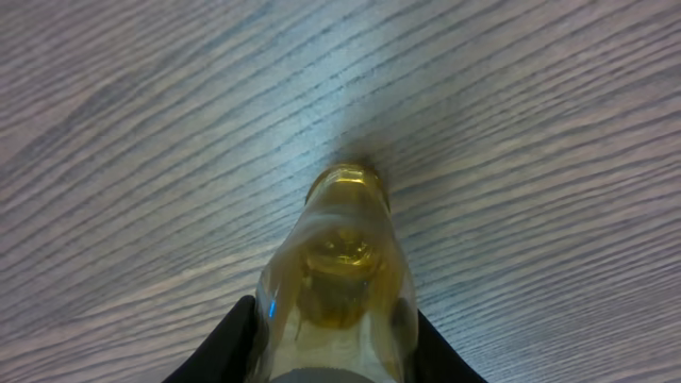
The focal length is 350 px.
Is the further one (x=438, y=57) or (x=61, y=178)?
(x=61, y=178)

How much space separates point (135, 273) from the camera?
0.218 metres

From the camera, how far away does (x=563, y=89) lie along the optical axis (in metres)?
0.182

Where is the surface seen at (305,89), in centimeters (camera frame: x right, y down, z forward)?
(-1.7, -5.5, 19.0)

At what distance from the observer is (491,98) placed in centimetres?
18.5

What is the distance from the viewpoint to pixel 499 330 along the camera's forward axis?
0.690 feet

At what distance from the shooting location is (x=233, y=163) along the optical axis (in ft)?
0.657

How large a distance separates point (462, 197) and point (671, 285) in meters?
0.133

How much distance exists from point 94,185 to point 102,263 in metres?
0.050

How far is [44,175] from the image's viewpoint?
0.686 ft

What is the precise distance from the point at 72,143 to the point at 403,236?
205 mm

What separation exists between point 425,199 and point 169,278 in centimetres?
16.5

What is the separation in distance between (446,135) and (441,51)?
44 mm

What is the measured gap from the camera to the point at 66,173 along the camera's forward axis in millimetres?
208

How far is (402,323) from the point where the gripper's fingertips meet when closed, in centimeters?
2.3

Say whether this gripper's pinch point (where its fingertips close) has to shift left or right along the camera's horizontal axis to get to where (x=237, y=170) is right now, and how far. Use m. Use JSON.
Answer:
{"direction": "left", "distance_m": 0.058}

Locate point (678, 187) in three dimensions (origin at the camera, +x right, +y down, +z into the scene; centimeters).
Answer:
(18.7, -0.1, 18.8)

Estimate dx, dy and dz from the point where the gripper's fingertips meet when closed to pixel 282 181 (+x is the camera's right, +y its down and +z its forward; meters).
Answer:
(-0.032, -0.040, 0.106)

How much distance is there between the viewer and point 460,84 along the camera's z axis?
7.27 inches

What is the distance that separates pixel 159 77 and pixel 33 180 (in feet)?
0.345

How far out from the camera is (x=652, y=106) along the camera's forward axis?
18.1 centimetres

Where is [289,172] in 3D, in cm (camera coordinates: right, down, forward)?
(-2.7, -1.0, 20.0)

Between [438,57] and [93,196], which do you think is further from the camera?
[93,196]

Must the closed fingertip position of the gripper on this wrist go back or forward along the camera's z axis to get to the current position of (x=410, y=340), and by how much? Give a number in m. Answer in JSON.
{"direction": "back", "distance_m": 0.024}

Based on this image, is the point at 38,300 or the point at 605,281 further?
the point at 38,300
